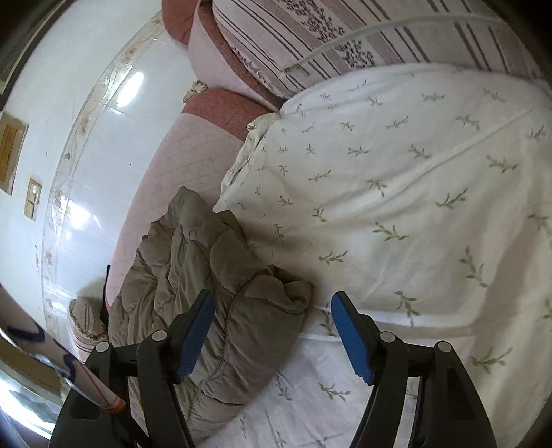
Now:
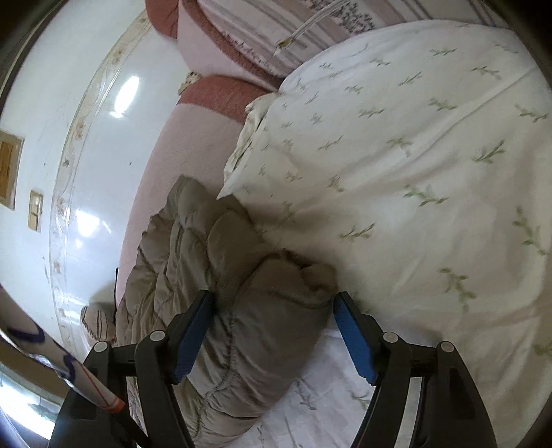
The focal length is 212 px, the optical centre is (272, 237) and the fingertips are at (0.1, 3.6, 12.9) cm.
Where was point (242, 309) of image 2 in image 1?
[237, 311]
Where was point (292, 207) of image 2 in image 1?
[281, 230]
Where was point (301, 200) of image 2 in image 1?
[289, 224]
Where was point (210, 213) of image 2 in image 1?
[213, 231]
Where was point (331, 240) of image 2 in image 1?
[312, 261]
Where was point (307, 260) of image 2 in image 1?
[290, 275]
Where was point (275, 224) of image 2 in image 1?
[266, 241]
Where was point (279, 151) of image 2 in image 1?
[274, 175]
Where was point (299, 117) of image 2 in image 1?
[295, 144]
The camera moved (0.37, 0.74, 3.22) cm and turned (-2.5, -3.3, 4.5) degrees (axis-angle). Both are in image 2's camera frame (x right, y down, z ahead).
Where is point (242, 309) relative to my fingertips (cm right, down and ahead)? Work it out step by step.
In image 1: (237, 311)
Lens distortion: small
With the camera's turn undone = (237, 311) rotated by (2.5, 3.3, -4.5) degrees = (255, 302)
Shift in x = 255 − 242 = 13 px
Pixels from centre = 255 − 272 = -17 px
Depth = (focal length × move right − pixels from centre × move ahead) / shift = (212 × 0.37 − (-17) × 3.22) / 13 = (78.44 − (-54.74)) / 13 = 133.18 / 13 = 10.2 cm
Right of the camera = (x − centre x) × depth / focal length = (242 − 272) × 10.2 / 212 = -1.4 cm
Down from the camera = (y − centre y) × depth / focal length = (309 − 237) × 10.2 / 212 = 3.5 cm
Offset = (right, down, depth) − fingertips = (-1.4, 3.5, 10.2) − (0.1, 3.6, 12.9) = (-1.5, -0.1, -2.7) cm
If I closed now, would that point be between the fingertips? maybe
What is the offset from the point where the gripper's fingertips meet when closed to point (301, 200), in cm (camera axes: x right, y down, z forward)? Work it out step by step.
In image 1: (289, 224)
Lens distortion: small
With the camera's turn undone = (289, 224) rotated by (2.5, 3.3, -4.5) degrees = (300, 213)
Shift in y = 213 − 200 = 13 px
Pixels from centre = 213 − 237 = -24 px
Depth = (focal length × move down − pixels from centre × move ahead) / shift = (212 × 0.74 − (-24) × 3.22) / 13 = (156.88 − (-77.28)) / 13 = 234.16 / 13 = 18.0 cm
Right of the camera = (x − centre x) × depth / focal length = (301 − 272) × 18.0 / 212 = 2.5 cm
Down from the camera = (y − centre y) × depth / focal length = (200 − 237) × 18.0 / 212 = -3.1 cm
Offset = (right, down, depth) − fingertips = (2.5, -3.1, 18.0) − (0.1, 3.6, 12.9) = (2.4, -6.7, 5.1) cm
If I closed now, would that point be between the fingertips? no
